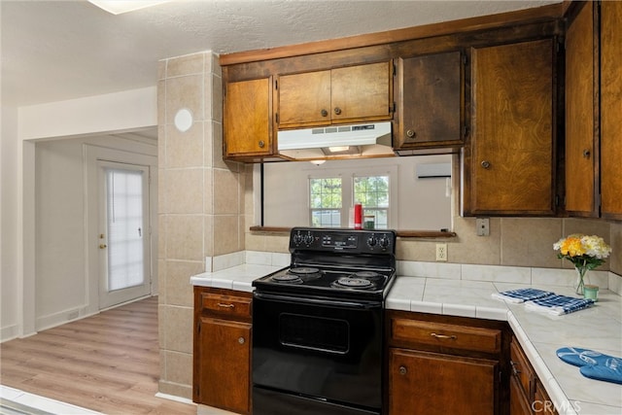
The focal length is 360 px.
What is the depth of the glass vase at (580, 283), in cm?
179.2
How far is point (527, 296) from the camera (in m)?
1.787
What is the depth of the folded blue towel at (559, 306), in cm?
161.2
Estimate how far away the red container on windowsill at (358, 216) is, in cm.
251.0
